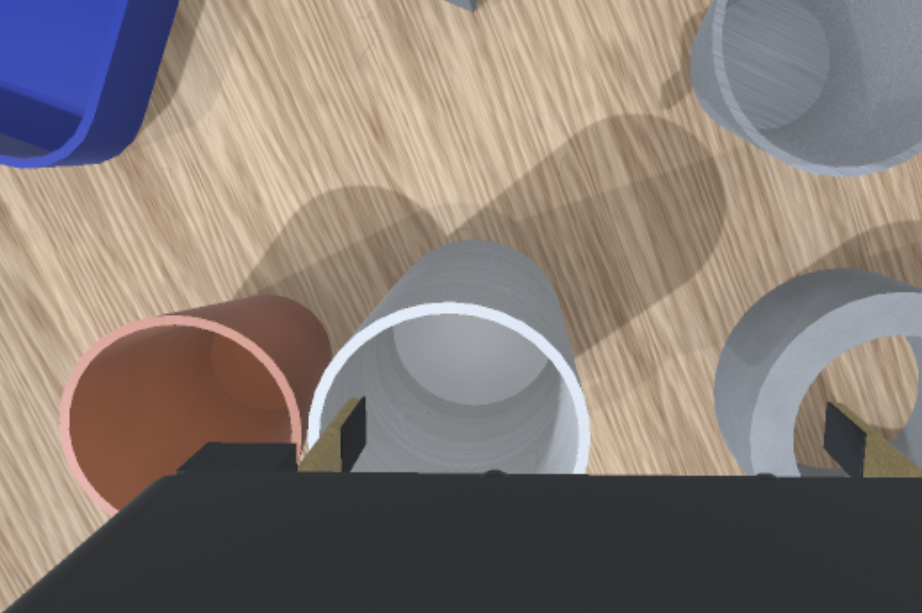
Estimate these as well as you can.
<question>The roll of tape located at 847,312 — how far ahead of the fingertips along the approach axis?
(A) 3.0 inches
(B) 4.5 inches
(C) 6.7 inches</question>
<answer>B</answer>
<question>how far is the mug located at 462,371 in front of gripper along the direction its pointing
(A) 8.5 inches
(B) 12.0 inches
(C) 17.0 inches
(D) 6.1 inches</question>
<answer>D</answer>
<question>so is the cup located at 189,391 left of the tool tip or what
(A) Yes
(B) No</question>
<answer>A</answer>
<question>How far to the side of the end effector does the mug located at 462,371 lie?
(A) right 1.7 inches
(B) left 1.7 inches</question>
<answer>B</answer>
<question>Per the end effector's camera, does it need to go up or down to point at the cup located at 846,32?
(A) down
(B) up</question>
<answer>B</answer>
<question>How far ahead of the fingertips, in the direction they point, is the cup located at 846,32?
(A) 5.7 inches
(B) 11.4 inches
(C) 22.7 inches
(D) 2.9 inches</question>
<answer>A</answer>
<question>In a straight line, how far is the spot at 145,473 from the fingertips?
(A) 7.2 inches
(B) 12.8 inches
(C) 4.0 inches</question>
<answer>A</answer>
